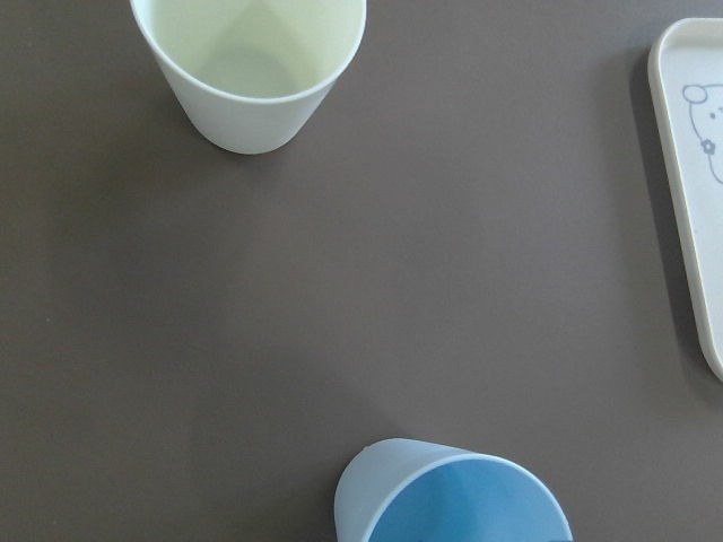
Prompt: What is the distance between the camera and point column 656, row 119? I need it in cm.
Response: Its depth is about 30.5 cm.

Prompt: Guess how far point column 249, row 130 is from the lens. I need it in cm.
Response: 20.2 cm, roughly.

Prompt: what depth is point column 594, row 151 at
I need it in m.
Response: I'd estimate 0.295 m.

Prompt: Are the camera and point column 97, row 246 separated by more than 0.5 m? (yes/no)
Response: no

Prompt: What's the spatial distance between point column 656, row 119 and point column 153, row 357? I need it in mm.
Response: roughly 301 mm

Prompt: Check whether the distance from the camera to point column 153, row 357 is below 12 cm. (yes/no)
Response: no

